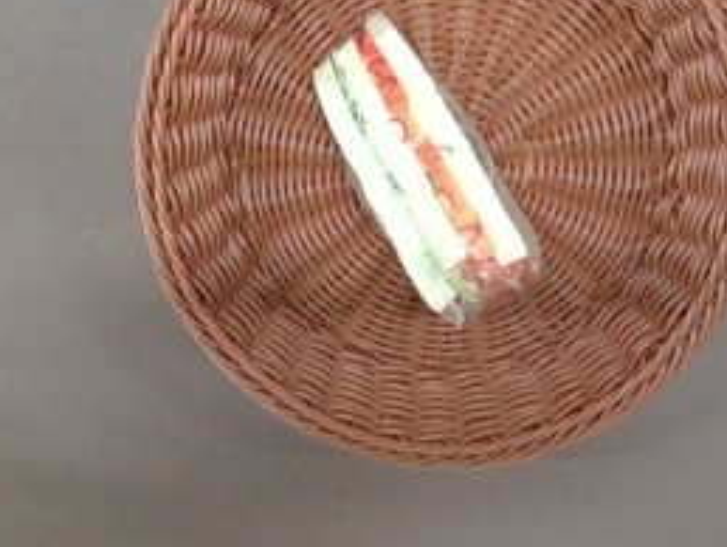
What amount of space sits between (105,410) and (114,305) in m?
0.06

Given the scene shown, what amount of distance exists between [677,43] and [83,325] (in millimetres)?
335

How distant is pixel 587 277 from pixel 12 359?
31.3 cm

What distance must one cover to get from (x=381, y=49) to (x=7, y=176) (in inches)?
8.42

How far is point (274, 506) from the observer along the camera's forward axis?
608 mm

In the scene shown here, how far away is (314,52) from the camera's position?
54.3cm

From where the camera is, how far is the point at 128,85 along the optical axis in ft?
1.86

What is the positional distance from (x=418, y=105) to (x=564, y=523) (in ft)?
0.84

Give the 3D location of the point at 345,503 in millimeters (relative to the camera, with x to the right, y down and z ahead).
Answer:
(-10, 129, 605)

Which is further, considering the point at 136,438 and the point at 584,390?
the point at 136,438

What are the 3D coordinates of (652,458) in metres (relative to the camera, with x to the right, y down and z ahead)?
(0.158, 0.101, 0.587)

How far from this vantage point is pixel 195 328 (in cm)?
53.5

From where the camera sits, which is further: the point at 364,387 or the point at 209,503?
the point at 209,503

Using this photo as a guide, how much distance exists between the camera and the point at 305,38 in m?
0.54

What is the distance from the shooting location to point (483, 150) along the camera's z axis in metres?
0.48

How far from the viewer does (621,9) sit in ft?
1.74

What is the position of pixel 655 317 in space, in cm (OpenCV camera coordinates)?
(14.2, 2.2, 53.2)

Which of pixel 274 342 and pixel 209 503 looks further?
pixel 209 503

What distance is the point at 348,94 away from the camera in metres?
0.51

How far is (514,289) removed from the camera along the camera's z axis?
440 mm

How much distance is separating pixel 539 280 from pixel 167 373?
0.677ft
